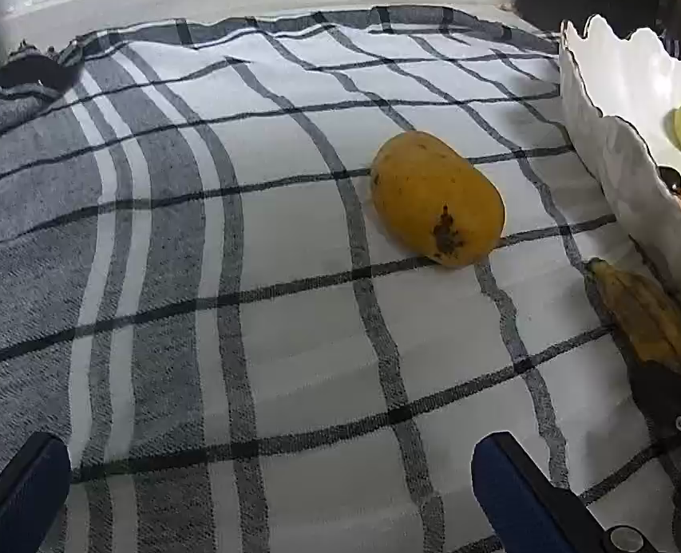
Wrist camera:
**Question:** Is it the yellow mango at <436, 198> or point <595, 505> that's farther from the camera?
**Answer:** yellow mango at <436, 198>

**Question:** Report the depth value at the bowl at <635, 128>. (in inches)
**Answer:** 6.6

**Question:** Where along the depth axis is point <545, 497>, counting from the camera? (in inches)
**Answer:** 3.3

